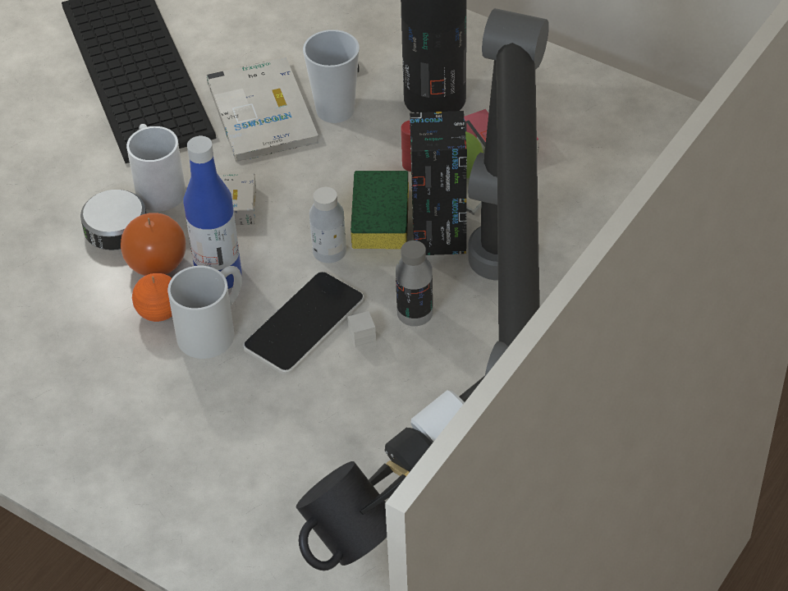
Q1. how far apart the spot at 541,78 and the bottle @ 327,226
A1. approx. 1.5 ft

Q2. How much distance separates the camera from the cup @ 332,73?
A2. approx. 8.0 ft

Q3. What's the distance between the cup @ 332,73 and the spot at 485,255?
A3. approx. 1.1 ft

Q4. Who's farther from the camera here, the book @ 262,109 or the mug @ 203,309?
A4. the book

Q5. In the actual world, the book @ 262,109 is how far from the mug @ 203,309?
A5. approx. 1.5 ft

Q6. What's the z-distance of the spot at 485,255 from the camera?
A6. approx. 7.6 ft

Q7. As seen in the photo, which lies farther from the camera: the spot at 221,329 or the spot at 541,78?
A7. the spot at 541,78

